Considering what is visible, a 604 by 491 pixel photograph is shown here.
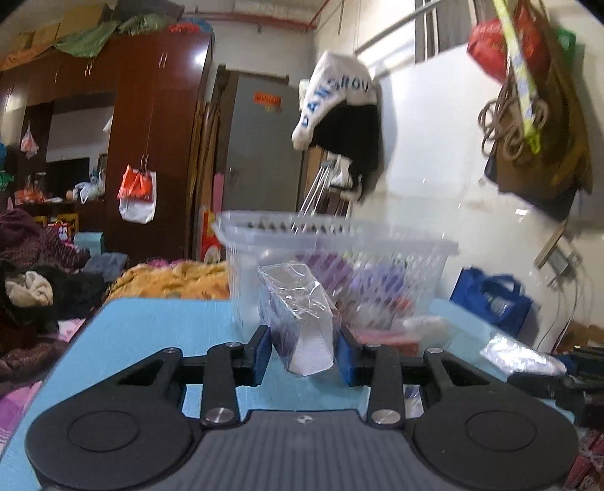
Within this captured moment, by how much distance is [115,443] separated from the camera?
1.64 inches

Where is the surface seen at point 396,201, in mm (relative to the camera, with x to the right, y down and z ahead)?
(450, -316, 1269)

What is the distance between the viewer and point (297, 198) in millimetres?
2860

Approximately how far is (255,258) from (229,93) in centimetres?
288.4

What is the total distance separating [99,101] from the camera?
183.3 centimetres

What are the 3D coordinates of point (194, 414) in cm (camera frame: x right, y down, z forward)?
(-8.1, 10.9, 18.0)

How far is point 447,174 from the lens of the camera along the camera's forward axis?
940 mm

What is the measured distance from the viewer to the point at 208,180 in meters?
2.550

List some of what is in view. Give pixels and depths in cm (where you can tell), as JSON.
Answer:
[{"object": "white lattice basket", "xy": [339, 241], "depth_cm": 24.2}, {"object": "silvery packet", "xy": [517, 353]}, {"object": "blue bag", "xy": [491, 298], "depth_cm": 66.0}, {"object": "blue table", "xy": [150, 328], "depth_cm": 29.2}, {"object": "dark wardrobe", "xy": [150, 132], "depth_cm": 195.7}]

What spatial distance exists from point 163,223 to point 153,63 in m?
1.513

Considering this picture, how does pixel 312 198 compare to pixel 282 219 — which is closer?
pixel 282 219

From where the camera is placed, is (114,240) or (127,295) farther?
(114,240)

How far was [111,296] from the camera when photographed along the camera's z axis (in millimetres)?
955

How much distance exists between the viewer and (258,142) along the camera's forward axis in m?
2.569

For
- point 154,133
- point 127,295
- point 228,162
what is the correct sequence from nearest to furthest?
point 127,295 → point 154,133 → point 228,162

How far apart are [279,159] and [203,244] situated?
1.125m

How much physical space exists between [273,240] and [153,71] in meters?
2.638

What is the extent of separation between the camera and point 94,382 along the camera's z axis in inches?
7.19
